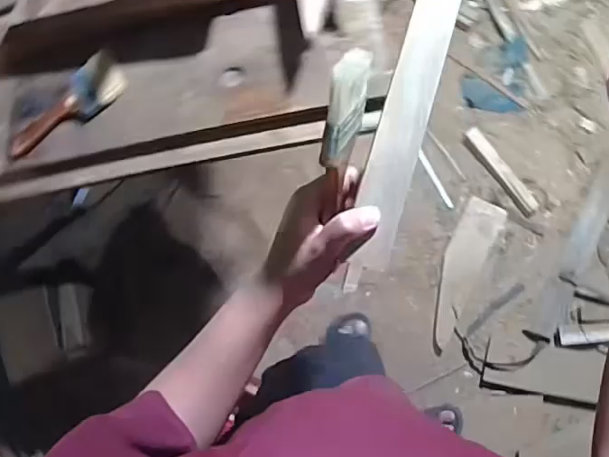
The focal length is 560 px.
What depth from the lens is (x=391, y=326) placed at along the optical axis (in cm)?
139.1

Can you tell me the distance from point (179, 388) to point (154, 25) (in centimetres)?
44.6

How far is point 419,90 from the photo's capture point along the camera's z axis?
40.6 centimetres

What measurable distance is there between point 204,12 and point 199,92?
3.99 inches

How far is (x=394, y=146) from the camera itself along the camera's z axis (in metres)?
0.408

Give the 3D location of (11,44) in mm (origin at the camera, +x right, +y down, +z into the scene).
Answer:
(-430, -242, 680)

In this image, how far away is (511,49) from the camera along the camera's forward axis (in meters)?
1.451

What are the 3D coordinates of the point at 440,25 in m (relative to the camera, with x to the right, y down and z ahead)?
(0.105, -0.160, 0.408)

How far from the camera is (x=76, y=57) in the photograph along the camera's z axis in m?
0.676

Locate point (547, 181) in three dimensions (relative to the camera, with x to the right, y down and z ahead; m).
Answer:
(0.644, -0.118, 1.375)

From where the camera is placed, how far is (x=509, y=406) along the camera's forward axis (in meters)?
1.274

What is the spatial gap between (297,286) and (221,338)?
74 millimetres

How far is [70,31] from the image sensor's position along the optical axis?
660 millimetres

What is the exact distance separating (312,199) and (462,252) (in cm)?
103.0

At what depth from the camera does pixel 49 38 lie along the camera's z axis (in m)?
0.669

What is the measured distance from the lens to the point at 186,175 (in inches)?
57.93
